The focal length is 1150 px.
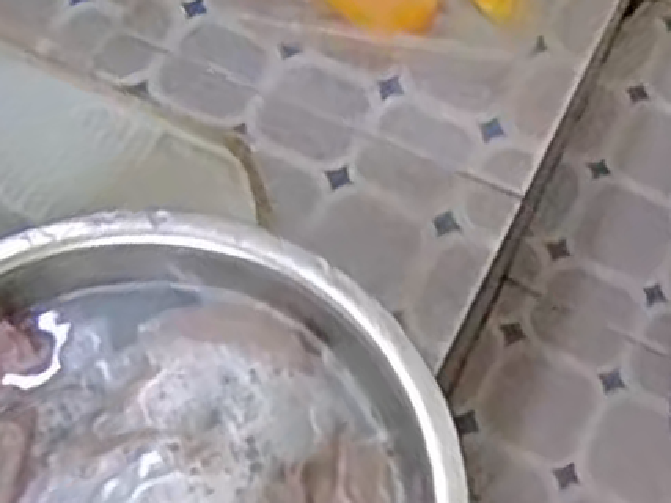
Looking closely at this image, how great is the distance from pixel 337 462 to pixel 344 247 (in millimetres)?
157

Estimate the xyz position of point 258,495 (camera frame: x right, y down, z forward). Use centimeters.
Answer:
(-3.8, 12.1, 58.4)

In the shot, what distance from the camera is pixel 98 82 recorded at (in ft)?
2.573

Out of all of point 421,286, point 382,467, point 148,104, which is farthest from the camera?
point 148,104

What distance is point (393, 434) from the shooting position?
605 millimetres

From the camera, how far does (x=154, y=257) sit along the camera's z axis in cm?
64.3

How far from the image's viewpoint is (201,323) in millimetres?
634

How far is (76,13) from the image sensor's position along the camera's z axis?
810 millimetres

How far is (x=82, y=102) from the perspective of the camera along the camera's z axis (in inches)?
30.70

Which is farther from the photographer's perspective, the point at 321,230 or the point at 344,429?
the point at 321,230

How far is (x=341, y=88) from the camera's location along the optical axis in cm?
77.2

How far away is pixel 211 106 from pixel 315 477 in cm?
28.5

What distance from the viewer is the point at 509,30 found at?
0.768 m

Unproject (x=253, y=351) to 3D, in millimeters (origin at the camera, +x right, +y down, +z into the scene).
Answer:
(-43, 53, 628)

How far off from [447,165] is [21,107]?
28.4 cm

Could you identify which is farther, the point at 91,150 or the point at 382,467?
the point at 91,150

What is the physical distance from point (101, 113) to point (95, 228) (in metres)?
0.154

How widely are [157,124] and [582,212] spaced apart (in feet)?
1.016

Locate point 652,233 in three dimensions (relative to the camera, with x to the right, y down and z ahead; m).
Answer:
(0.230, -0.013, 0.822)

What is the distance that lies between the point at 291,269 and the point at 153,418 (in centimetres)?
10.6

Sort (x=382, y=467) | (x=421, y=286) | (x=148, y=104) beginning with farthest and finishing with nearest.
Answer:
(x=148, y=104) → (x=421, y=286) → (x=382, y=467)

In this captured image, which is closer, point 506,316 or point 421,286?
point 421,286

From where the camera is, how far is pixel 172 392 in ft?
2.039
